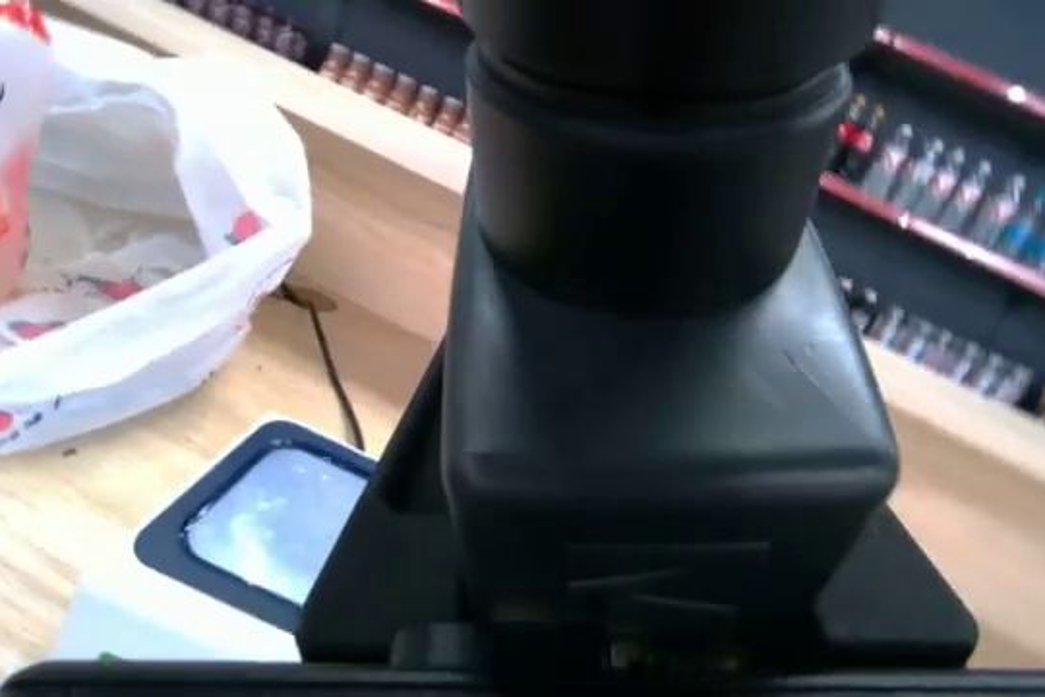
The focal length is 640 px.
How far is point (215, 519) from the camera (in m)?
0.223
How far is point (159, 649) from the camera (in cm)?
18.7
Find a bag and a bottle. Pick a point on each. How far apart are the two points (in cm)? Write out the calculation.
Bag: pixel (136, 138), depth ≈ 44.2 cm
Bottle: pixel (885, 171), depth ≈ 178.5 cm
Gap in the image plane ≈ 129.6 cm
Depth gap = 178.5 - 44.2 = 134.3 cm
Straight-line distance = sqrt(gap in the image plane^2 + depth gap^2) = sqrt(129.6^2 + 134.3^2) = 186.6 cm
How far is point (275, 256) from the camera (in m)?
0.341
